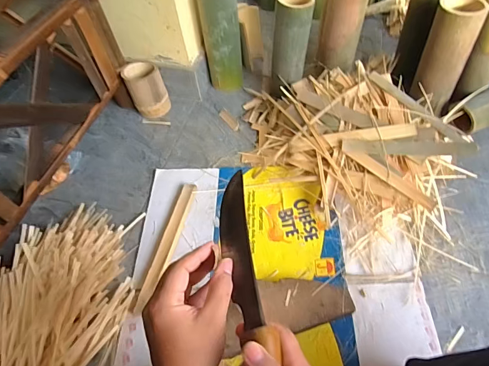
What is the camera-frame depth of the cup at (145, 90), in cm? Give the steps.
Edges: (134, 62), (161, 118)
Actual span across the line of sight ≈ 15.8 cm
Apparent span = √((161 - 134)² + (118 - 62)²) = 62 px
Focal length ≈ 350 px
Depth = focal length × actual span / apparent span = 350 × 15.8 / 62 = 89.2 cm
